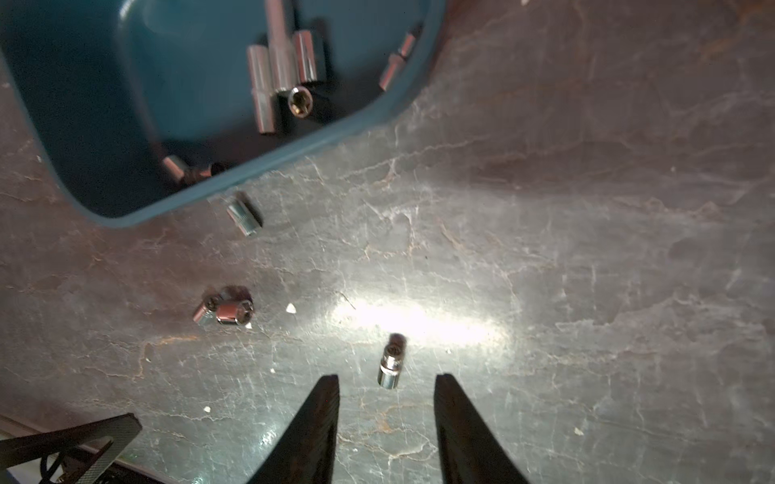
1. Which way and how far, horizontally and vertically, to line the fingers up with the longer socket at (x=289, y=81), in inches?
left: 2.3 inches / up: 3.7 inches
2. How far past the fingertips, in the pointing direction, is the longer socket at (x=289, y=81), in inches?
4.9 inches
